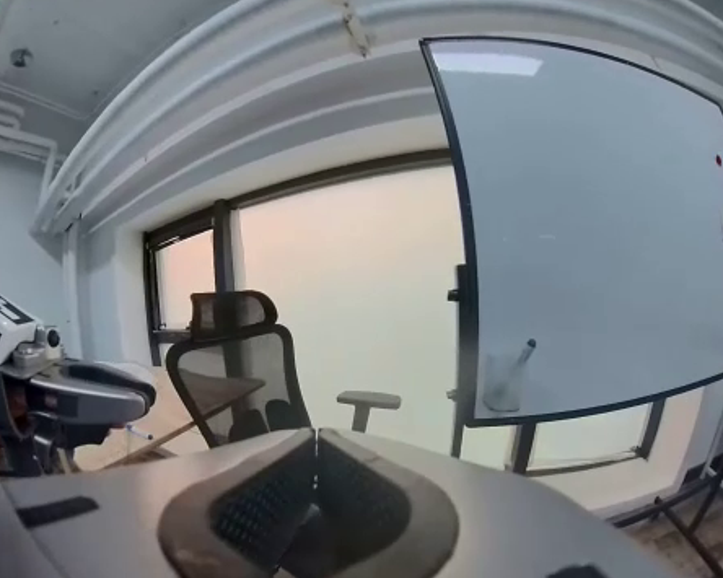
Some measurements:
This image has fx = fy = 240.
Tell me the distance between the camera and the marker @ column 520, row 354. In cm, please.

Approximately 45 cm

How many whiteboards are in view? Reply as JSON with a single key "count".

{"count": 1}

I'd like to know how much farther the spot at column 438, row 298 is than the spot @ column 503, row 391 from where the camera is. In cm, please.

Approximately 80 cm

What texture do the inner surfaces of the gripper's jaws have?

They are dark and covered with a pattern of small raised or dimpled spots.

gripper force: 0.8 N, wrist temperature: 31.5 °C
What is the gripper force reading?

0.8 N

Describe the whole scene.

The view looks over a gripper toward an office-like room with a black mesh chair in front of a large, bright, covered window. A whiteboard with a dark frame stands on the right, and some robotic-looking equipment is on the left. Thick white pipes run along the top of the wall.

